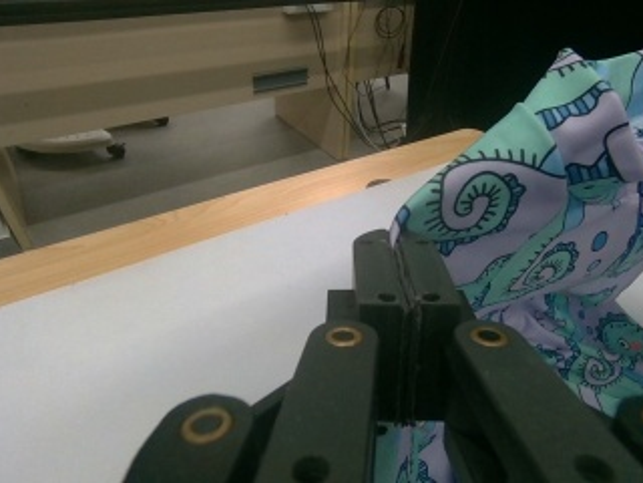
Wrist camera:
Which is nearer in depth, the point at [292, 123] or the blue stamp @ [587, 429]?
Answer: blue stamp not found
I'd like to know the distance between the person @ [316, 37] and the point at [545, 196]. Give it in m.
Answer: not in view
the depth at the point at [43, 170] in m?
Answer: 1.718
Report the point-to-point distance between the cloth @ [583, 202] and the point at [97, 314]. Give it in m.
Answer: 0.340
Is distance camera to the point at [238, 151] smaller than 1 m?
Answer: no
